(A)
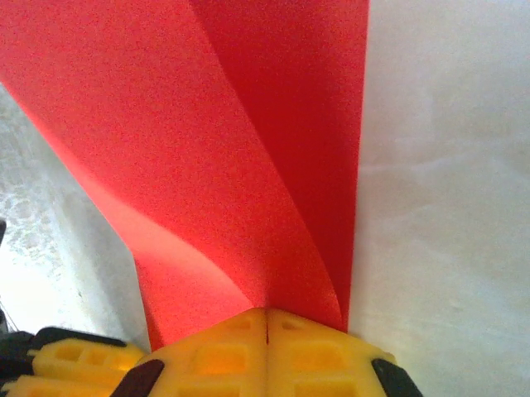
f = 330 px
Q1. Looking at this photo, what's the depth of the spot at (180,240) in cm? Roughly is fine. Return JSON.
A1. {"estimate_cm": 11}

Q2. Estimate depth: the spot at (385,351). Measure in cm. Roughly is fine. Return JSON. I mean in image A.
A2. {"estimate_cm": 7}

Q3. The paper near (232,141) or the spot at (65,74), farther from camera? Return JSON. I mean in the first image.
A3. {"estimate": "spot at (65,74)"}

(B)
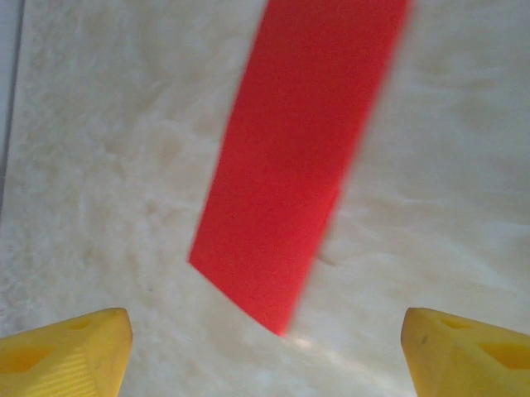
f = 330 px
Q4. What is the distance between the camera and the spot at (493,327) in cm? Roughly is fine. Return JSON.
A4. {"estimate_cm": 8}

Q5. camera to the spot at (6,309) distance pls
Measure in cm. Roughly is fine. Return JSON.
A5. {"estimate_cm": 47}

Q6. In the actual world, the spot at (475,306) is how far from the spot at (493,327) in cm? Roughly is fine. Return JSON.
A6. {"estimate_cm": 8}

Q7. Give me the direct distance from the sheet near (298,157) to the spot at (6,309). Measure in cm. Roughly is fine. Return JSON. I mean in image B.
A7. {"estimate_cm": 51}

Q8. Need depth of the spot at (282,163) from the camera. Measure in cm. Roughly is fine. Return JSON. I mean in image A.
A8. {"estimate_cm": 7}

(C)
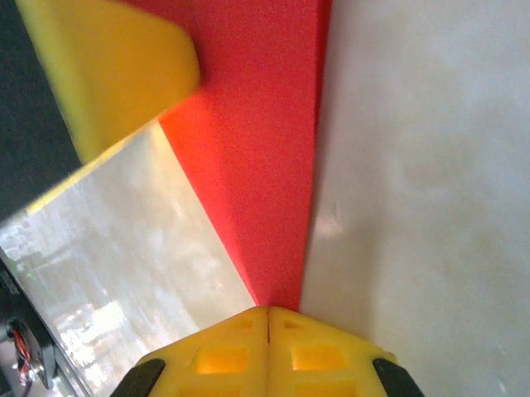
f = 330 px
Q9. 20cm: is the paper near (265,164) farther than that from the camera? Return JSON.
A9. {"estimate": false}

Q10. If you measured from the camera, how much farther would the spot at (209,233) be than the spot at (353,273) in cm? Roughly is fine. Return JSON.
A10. {"estimate_cm": 3}

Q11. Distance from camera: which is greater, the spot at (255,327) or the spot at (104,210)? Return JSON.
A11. {"estimate": "spot at (104,210)"}

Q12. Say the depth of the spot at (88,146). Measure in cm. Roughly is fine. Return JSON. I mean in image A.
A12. {"estimate_cm": 13}

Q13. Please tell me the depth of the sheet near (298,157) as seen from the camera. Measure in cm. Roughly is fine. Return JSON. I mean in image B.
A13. {"estimate_cm": 20}

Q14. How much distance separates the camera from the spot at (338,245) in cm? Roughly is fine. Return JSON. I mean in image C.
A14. {"estimate_cm": 7}

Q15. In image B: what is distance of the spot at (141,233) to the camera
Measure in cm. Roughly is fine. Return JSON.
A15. {"estimate_cm": 28}

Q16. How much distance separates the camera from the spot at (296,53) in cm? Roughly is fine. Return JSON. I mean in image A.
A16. {"estimate_cm": 6}

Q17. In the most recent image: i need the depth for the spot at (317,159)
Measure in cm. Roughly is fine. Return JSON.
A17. {"estimate_cm": 7}

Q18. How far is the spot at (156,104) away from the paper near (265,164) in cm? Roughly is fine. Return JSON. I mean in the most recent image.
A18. {"estimate_cm": 3}

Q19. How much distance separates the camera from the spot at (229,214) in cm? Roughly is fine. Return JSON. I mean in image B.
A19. {"estimate_cm": 23}

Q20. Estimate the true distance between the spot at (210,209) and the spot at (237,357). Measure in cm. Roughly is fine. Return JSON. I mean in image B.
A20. {"estimate_cm": 10}

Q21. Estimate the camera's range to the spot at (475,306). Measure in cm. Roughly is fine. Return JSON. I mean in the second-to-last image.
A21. {"estimate_cm": 14}

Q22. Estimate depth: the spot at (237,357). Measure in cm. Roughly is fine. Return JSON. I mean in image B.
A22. {"estimate_cm": 22}

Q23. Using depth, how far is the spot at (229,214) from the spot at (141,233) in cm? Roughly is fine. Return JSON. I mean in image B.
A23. {"estimate_cm": 10}

